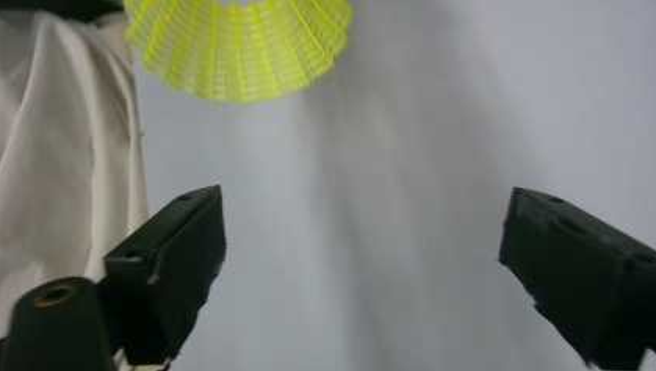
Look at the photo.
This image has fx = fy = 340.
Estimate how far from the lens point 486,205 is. 19.9 cm.
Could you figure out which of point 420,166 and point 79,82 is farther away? Point 79,82.
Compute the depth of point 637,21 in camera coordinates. 22.1 cm.
